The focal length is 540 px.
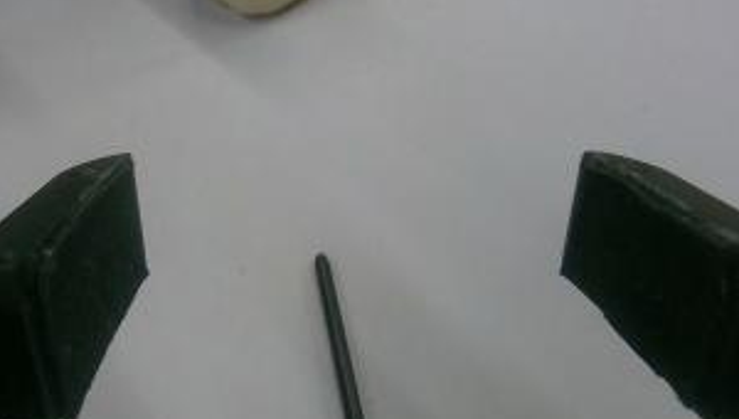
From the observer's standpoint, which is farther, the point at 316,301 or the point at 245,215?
the point at 245,215

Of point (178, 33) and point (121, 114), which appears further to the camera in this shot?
point (178, 33)

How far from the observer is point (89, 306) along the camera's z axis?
0.076 meters

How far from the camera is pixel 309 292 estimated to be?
0.635 feet

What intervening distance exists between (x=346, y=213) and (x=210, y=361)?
0.249ft

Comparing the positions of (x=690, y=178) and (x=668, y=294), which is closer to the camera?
(x=668, y=294)

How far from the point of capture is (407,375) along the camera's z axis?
0.174 m

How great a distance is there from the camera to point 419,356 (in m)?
0.178

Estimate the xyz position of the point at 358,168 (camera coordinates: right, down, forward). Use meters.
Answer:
(-0.005, -0.017, 0.228)

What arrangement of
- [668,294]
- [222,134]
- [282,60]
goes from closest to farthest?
[668,294]
[222,134]
[282,60]

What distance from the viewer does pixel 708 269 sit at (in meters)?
0.077

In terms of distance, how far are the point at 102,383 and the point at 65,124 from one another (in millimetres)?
143

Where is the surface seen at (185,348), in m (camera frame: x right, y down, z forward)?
(-0.064, 0.048, 0.181)

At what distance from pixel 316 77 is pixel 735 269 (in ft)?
0.720

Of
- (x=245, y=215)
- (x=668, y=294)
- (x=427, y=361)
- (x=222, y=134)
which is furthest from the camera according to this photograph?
(x=222, y=134)

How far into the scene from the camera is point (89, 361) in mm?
76

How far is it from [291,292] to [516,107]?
0.431ft

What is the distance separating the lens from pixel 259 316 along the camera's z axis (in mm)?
188

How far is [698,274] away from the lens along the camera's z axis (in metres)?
0.078

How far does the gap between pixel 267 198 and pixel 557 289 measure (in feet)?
0.379

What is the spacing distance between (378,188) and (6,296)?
0.168 metres

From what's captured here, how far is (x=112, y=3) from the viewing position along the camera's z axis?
31.8cm

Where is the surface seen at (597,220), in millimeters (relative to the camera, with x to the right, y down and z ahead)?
(39, 2, 97)
